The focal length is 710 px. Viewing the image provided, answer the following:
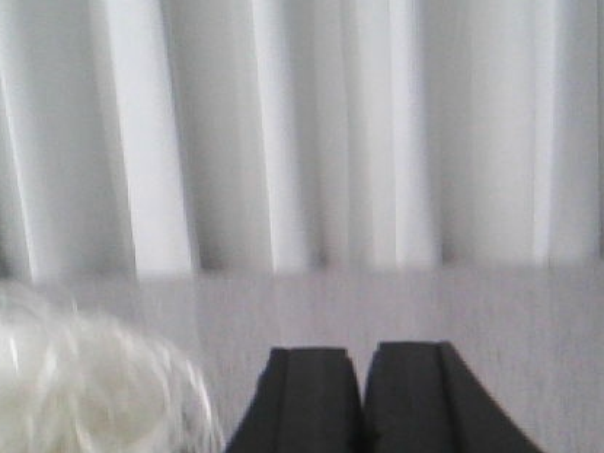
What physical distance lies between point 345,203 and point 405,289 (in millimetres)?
128

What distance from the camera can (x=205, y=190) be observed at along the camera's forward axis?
2.524ft

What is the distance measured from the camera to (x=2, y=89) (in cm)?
75.6

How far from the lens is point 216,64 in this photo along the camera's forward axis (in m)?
0.744

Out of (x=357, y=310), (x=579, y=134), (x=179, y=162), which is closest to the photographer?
(x=357, y=310)

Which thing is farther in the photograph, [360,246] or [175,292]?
[360,246]

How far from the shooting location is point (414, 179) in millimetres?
724

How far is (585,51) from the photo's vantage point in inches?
26.44

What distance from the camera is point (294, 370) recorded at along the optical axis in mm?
100

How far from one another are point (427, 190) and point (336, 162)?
0.099m

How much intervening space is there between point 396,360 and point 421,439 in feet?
0.061

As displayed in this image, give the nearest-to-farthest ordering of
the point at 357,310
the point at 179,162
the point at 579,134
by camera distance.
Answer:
the point at 357,310 → the point at 579,134 → the point at 179,162

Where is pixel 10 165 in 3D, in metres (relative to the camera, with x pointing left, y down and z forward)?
(0.310, -0.066, 0.790)

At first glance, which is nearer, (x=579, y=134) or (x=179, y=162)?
(x=579, y=134)

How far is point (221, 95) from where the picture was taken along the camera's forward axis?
29.58 inches

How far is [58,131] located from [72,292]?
6.61 inches

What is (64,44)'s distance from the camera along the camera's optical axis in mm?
751

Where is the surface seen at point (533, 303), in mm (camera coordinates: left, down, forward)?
(-202, 67, 617)

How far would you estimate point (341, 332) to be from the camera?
0.593 m

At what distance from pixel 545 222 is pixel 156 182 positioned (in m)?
0.403

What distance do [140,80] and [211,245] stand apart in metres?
0.187

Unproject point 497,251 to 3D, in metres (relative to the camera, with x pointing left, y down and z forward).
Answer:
(-0.208, 0.026, 0.753)
